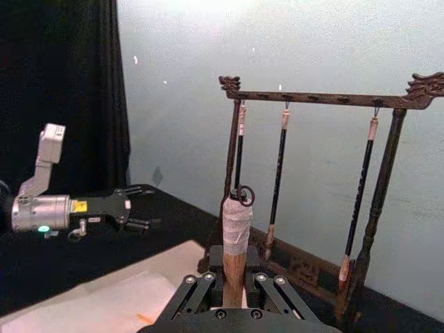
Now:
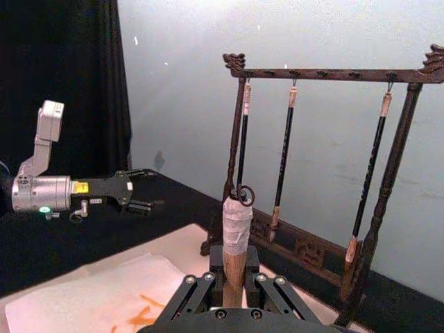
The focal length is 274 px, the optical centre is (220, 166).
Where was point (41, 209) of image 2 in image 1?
[40, 228]
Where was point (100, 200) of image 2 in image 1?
[99, 219]
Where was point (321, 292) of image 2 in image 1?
[317, 310]
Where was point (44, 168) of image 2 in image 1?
[44, 188]
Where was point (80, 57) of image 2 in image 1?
[80, 76]
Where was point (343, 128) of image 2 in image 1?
[335, 148]
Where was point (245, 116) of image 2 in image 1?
[241, 137]
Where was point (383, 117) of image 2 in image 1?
[371, 140]
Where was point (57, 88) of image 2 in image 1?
[57, 106]
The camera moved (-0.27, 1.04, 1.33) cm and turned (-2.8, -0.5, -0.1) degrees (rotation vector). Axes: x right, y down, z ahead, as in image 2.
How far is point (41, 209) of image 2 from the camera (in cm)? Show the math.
Match in image 1: (40, 228)
Lens distortion: small
Without the rotation = (40, 228) rotated by (2.8, 0.5, 0.1) degrees = (45, 213)
Parallax in x = 45 - 41 = 4 px, too small to triangulate
Depth ≈ 41.6 cm
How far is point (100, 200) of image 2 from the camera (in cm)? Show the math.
Match in image 1: (99, 219)
Lens distortion: small
Without the rotation = (99, 219) rotated by (2.8, 0.5, 0.1) degrees = (103, 205)
Parallax in y = 205 - 200 = 5 px, too small to triangulate
Depth ≈ 45.3 cm
